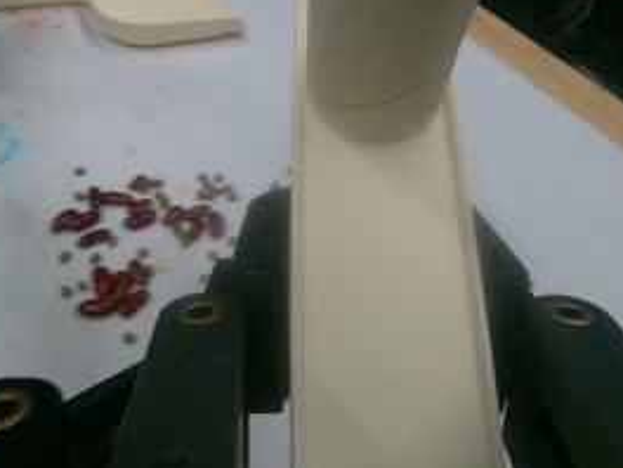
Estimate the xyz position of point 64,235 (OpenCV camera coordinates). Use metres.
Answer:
(-0.120, 0.001, 0.250)

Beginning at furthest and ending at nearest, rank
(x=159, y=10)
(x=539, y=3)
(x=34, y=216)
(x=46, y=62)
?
(x=539, y=3), (x=159, y=10), (x=46, y=62), (x=34, y=216)

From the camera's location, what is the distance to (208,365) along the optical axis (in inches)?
2.47

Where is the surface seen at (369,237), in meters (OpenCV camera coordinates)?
(0.009, 0.001, 0.082)

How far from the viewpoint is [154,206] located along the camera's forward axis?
269 mm

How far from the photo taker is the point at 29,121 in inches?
11.70

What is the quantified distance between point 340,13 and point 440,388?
5.8 centimetres

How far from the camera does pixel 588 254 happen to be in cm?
29.7

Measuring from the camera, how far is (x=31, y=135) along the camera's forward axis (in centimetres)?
29.0

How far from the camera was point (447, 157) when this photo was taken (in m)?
0.09

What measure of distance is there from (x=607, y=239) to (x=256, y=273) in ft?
0.96

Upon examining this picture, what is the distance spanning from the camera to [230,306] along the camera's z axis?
7.5 cm

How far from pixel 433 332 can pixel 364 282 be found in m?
0.01

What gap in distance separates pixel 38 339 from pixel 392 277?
0.19 m

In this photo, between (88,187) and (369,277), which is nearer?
(369,277)

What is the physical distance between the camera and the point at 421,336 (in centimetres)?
7.4

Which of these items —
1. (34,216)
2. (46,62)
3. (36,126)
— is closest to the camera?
(34,216)

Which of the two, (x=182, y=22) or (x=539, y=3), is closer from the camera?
(x=182, y=22)

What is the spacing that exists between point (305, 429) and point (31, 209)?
239 mm

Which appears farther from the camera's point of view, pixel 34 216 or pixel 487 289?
pixel 34 216

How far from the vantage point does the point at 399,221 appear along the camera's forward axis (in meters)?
0.08

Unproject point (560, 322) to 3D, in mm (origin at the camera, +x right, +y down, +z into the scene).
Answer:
(34, 12, 70)

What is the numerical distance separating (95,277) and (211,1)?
276 millimetres
